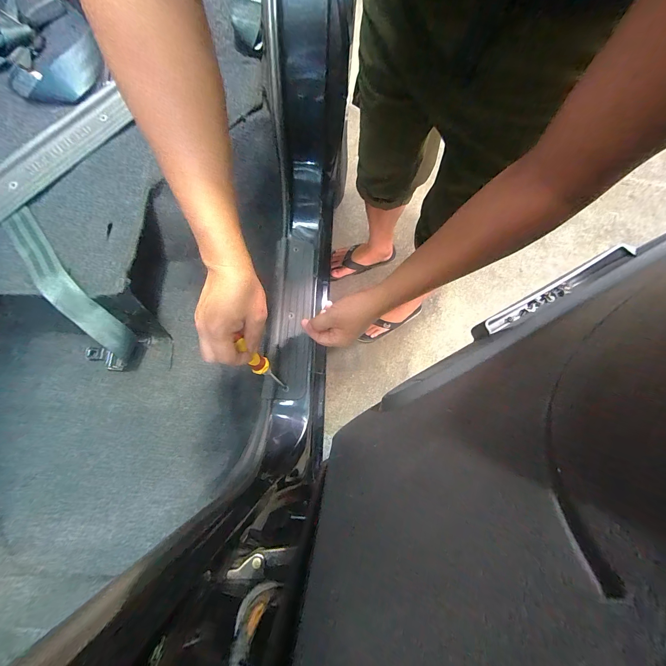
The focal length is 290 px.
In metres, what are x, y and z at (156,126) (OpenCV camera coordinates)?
(-0.164, -0.192, 0.273)

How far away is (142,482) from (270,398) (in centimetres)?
27.7

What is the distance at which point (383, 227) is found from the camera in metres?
0.896

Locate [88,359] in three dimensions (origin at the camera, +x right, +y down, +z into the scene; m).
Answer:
(-0.490, 0.052, 0.586)

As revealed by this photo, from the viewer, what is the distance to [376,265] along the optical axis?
1.090m

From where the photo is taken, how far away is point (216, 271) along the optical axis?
35.6 centimetres

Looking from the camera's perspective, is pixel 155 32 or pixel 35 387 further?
pixel 35 387

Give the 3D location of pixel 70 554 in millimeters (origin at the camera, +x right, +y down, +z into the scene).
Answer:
(-453, 383, 504)

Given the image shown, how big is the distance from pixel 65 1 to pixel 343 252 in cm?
88.6

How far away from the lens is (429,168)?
701mm

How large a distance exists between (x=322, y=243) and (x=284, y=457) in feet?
1.470

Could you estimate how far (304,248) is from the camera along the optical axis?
0.630m

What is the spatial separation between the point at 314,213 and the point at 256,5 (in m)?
0.330

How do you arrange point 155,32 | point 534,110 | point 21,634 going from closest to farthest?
point 155,32 < point 534,110 < point 21,634

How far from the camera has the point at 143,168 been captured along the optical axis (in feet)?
1.616

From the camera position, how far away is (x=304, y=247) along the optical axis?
0.630m

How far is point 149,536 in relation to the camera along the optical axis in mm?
515

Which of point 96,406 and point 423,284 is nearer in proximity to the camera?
point 423,284

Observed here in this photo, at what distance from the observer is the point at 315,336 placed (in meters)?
0.485

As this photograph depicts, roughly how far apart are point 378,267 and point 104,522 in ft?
3.282

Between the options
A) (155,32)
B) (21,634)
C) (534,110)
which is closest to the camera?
(155,32)

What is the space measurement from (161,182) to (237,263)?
0.975 ft

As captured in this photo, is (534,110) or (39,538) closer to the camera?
(534,110)
